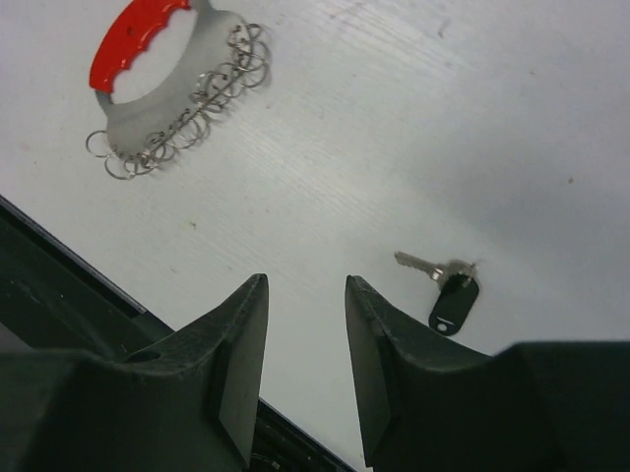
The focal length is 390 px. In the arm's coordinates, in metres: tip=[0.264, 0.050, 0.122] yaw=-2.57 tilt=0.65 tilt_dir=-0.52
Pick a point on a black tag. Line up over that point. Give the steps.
Black tag: pixel (460, 290)
Spot straight below the gripper: (369, 211)
Offset right in the picture ≈ 0.064 m
Offset up in the picture ≈ -0.047 m
Picture right, in the arm's axes = (cos(yaw), sin(yaw)) = (cos(-2.57), sin(-2.57)) = (-0.841, -0.541)
Picture up, in the arm's axes = (-sin(yaw), cos(yaw)) = (0.541, -0.841)
Move = offset right * picture right + offset up * picture up = 0.064 * (-0.841, -0.541) + (-0.047) * (0.541, -0.841) = (-0.079, 0.005) m
Goal = tip + move = (0.264, 0.050) + (-0.079, 0.005) = (0.185, 0.055) m
Length of the move = sqrt((-0.079)^2 + 0.005^2) = 0.079 m
Lined up before the move (within 0.02 m)? 0.079 >= 0.02, so no
